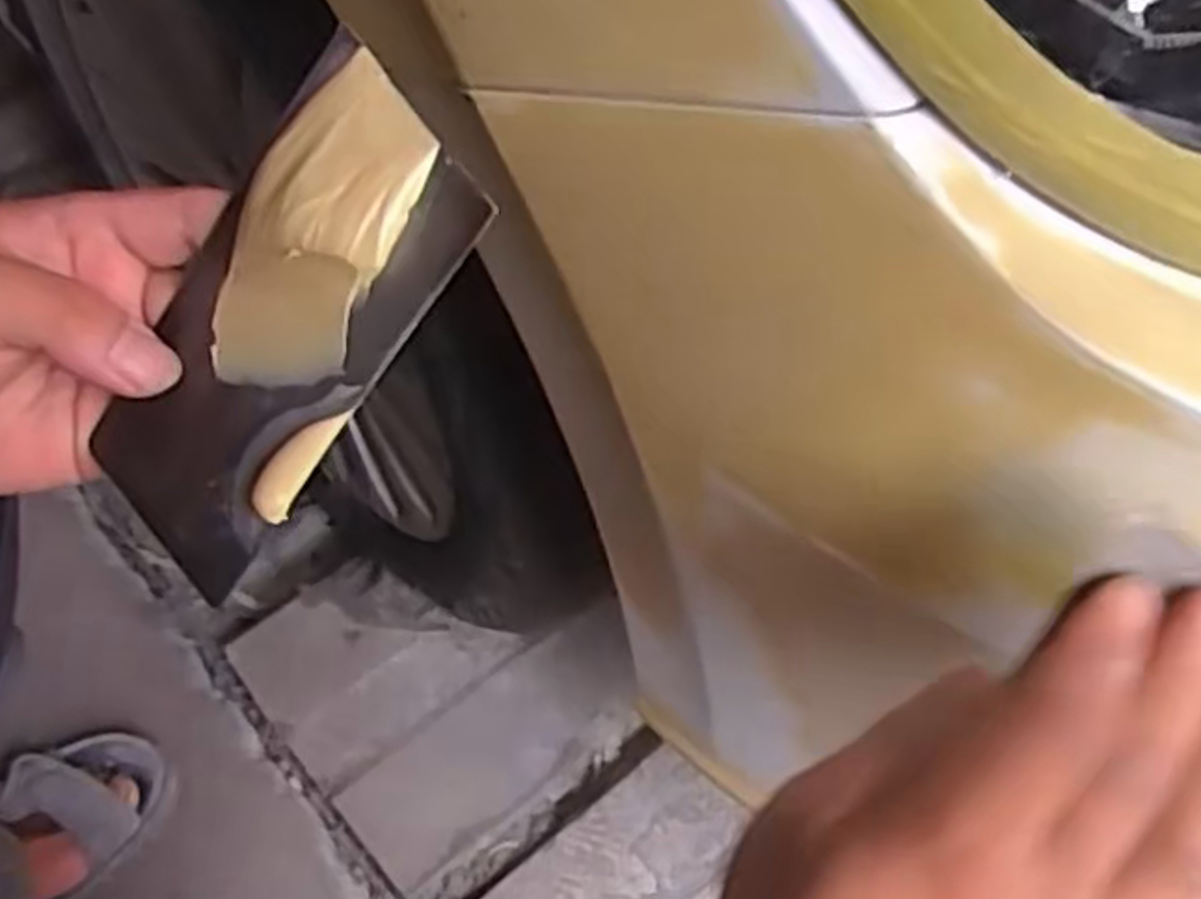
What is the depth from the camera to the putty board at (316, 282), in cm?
29.0
